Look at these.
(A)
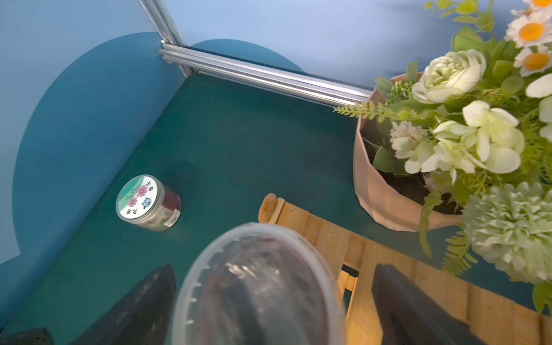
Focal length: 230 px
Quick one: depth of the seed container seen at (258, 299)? around 0.094 meters
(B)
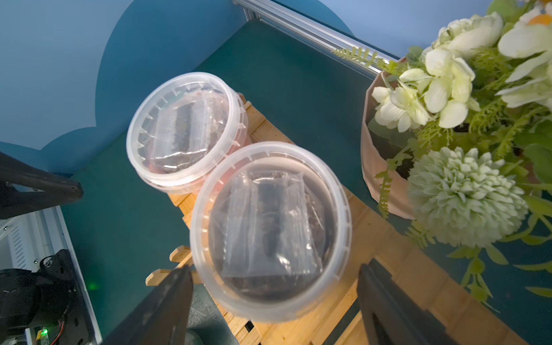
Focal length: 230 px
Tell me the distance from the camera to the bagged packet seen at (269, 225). around 0.100 meters
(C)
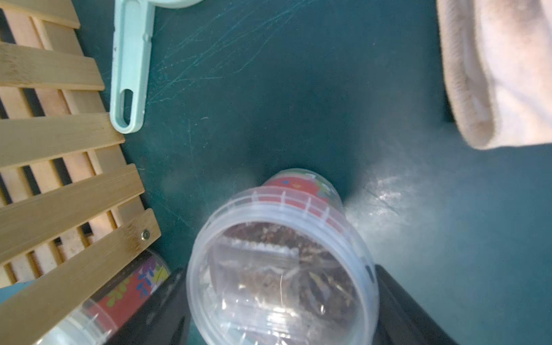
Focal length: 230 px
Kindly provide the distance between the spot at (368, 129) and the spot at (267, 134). around 0.060 meters
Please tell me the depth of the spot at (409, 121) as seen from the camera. around 0.126 meters
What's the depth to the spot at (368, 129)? around 0.131 meters
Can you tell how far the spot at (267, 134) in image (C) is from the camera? around 0.142 meters
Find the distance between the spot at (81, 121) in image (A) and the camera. around 0.459 meters
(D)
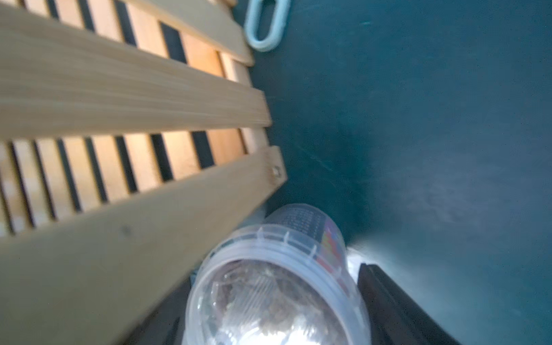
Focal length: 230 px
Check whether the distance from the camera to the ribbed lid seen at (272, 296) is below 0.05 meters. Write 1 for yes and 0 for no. 0
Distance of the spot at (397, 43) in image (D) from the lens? around 0.117 meters
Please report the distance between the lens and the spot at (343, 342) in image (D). around 0.080 meters
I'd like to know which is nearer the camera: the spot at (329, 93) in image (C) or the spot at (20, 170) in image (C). the spot at (329, 93) in image (C)
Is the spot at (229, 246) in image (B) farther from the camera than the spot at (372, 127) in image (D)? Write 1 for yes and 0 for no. 0
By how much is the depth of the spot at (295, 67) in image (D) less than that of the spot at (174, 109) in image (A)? 0.475 meters
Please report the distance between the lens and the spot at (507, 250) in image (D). around 0.120 meters
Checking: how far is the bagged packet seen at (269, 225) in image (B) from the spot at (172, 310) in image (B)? around 0.046 meters
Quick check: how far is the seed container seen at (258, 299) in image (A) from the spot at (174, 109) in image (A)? around 0.619 meters
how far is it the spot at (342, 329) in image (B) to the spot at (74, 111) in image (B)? around 0.692 meters
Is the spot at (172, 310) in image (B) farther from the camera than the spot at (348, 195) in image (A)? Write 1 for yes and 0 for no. 0
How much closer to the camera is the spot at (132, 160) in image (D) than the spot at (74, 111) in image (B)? 0.374 meters
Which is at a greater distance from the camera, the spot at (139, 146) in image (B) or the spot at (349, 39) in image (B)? the spot at (349, 39) in image (B)
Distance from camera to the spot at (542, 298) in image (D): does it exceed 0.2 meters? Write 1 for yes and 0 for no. 0
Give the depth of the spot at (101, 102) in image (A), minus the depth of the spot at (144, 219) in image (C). 0.317 meters
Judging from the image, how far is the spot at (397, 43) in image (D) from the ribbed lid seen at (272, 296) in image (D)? around 0.127 meters
